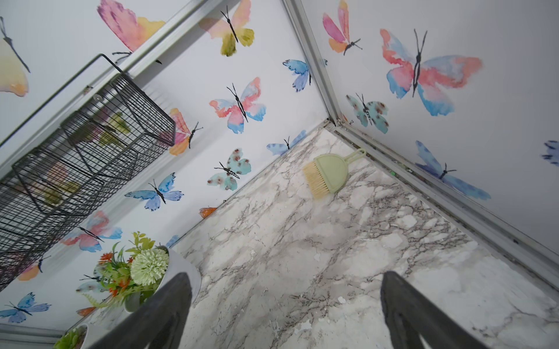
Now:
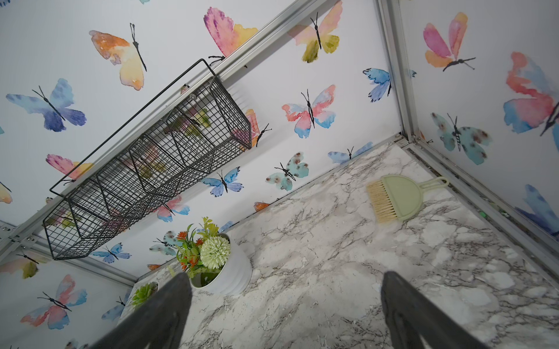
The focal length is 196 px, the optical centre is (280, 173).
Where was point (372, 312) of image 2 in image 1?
[316, 281]
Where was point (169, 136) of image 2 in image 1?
[76, 148]
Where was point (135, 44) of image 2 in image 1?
[8, 40]
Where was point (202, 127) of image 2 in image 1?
[118, 133]
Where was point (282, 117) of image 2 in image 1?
[212, 114]
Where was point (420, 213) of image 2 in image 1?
[347, 183]
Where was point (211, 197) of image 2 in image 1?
[147, 212]
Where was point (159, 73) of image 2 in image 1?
[47, 74]
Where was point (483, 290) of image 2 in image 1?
[396, 234]
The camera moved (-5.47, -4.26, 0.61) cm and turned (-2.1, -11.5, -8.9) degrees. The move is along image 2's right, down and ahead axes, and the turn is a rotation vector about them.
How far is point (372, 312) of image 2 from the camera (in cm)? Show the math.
Same point in image 1: (316, 281)
Lens distortion: small, but non-square pixels can throw off triangulation
Depth ≈ 34.9 cm
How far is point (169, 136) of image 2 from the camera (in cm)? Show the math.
Same point in image 1: (76, 148)
Lens distortion: small
With the camera's turn undone = (76, 148) rotated by (2.1, 11.5, 8.9) degrees = (149, 121)
Shift in x = 149 - 169 = -20 px
Pixels from centre = 149 - 280 = -131 px
Depth = (focal length · move right - pixels from centre · move ahead) / shift = (196 · (-5.47) - (-131) · 0.61) / (-20) = (-1072.12 - (-79.91)) / (-20) = -992.21 / (-20) = 49.6 cm
